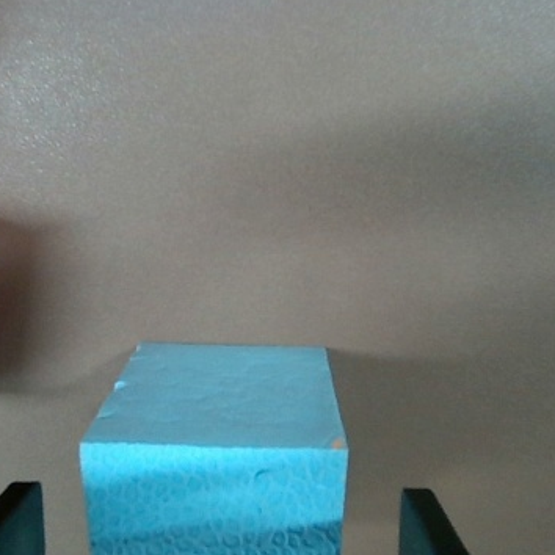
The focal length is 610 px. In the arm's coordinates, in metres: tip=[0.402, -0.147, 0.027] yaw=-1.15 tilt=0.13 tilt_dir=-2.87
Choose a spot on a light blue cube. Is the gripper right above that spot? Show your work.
Light blue cube: pixel (218, 494)
Where the gripper would land: (222, 518)
Offset right in the image ≈ 0.003 m
Offset up in the image ≈ 0.024 m
Image right, in the arm's axes = (cos(yaw), sin(yaw)) = (cos(-1.15), sin(-1.15)) = (0.408, -0.913)
Image up, in the arm's axes = (-sin(yaw), cos(yaw)) = (0.913, 0.408)
Move = offset right · image right + offset up · image up = 0.003 · (0.408, -0.913) + 0.024 · (0.913, 0.408) = (0.023, 0.007) m
Goal = tip + move = (0.402, -0.147) + (0.023, 0.007) = (0.425, -0.140) m
Length of the move = √(0.023² + 0.007²) = 0.024 m
Lined up (within 0.02 m)? 0.024 ≥ 0.02, so no
